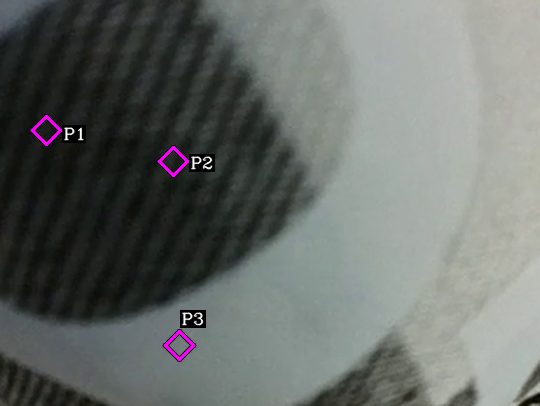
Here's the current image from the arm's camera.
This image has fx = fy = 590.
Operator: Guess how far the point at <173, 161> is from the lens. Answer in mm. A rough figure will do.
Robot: 47 millimeters
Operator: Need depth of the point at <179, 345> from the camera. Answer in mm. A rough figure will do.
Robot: 53 millimeters
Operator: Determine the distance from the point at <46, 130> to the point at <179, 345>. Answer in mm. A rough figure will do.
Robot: 22 millimeters
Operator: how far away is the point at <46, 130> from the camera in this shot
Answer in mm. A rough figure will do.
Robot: 45 millimeters
